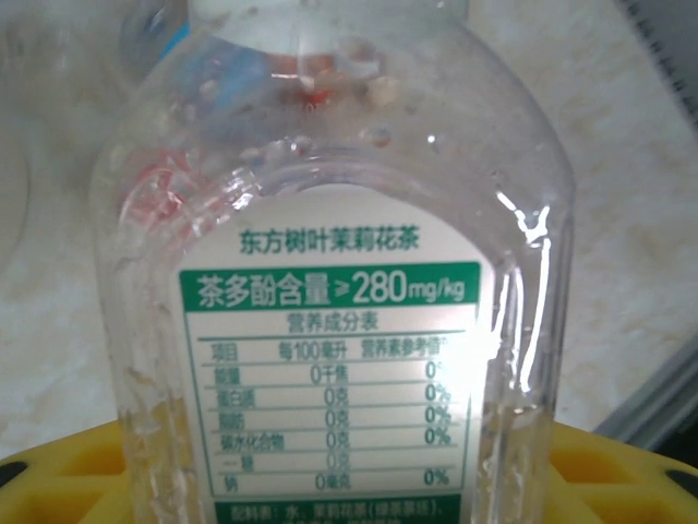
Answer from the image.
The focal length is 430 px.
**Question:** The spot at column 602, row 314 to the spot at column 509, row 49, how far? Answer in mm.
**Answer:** 289mm.

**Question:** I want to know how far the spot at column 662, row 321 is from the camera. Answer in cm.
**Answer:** 43.8cm.

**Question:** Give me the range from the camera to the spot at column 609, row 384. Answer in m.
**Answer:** 0.404m.

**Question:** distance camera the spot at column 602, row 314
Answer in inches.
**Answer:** 16.4in.

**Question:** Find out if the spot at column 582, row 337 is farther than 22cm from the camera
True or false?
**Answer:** True.

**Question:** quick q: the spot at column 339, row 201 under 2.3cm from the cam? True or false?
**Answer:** False.

